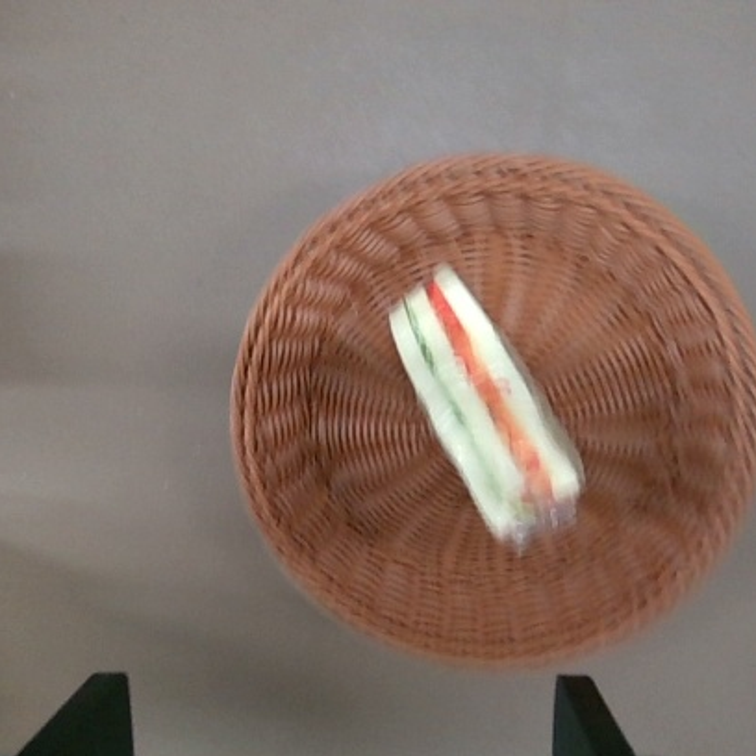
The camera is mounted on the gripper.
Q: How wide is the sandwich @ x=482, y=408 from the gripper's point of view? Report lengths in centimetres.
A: 5.5 centimetres
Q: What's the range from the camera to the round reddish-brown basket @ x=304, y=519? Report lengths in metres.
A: 0.447 metres
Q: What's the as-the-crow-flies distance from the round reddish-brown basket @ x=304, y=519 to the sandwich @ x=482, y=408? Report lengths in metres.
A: 0.152 metres
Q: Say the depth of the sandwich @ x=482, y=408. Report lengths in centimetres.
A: 35.3 centimetres
